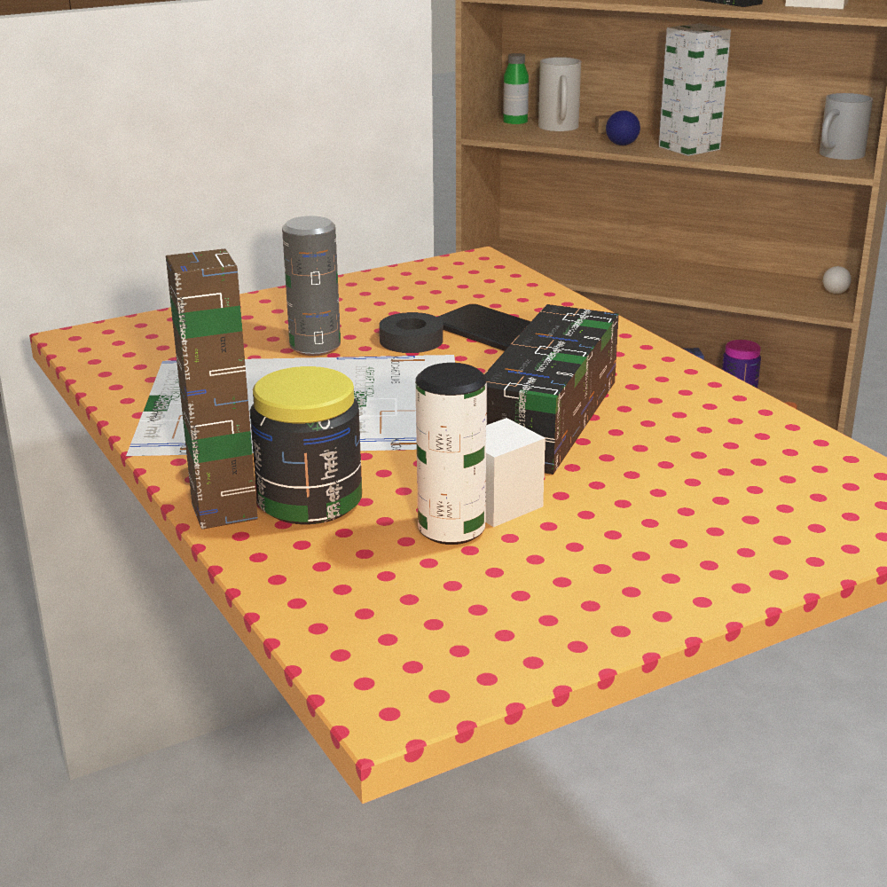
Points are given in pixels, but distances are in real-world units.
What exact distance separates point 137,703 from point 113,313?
58.5 centimetres

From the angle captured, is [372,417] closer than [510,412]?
No

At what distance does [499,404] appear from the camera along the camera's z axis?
111.3 centimetres

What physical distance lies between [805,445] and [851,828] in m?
0.83

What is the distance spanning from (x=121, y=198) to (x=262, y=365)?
1.241 feet

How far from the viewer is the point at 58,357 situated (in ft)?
4.45

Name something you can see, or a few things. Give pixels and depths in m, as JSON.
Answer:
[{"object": "block", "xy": [513, 471], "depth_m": 1.038}]

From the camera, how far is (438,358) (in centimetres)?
134.7

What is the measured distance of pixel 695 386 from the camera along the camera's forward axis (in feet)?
4.21

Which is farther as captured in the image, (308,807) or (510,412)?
(308,807)

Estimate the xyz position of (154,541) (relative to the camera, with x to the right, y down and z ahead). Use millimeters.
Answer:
(-389, 132, 1786)

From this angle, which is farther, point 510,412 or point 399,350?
point 399,350

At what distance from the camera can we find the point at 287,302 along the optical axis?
4.408 feet

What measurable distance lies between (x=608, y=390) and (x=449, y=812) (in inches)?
30.96

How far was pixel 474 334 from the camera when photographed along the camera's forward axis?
1.39 metres

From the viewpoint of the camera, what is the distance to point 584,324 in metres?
1.23

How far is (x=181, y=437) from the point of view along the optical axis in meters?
1.19

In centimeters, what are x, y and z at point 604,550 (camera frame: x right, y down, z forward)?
(12.3, 8.2, 101.5)
